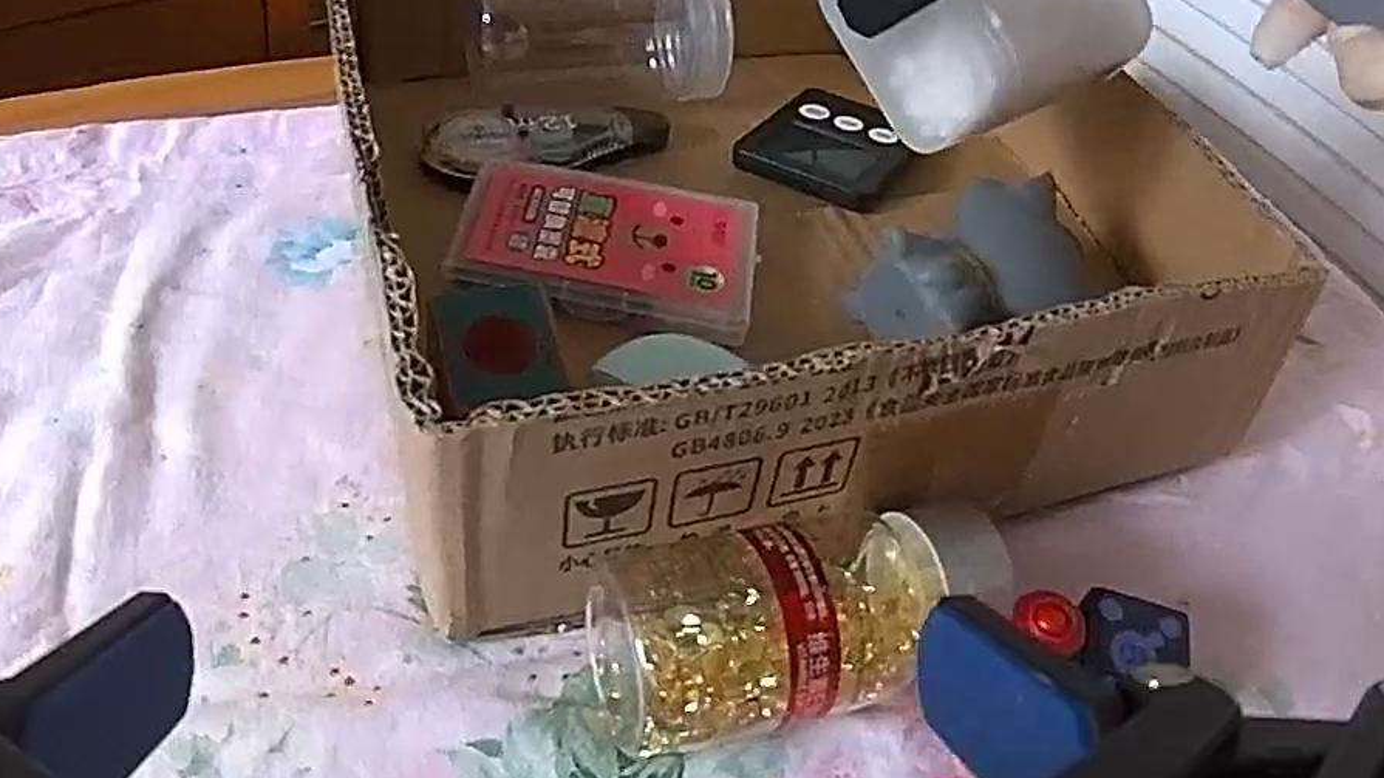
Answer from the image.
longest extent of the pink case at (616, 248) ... 85 mm
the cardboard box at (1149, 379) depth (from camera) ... 268 mm
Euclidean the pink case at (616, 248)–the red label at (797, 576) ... 129 mm
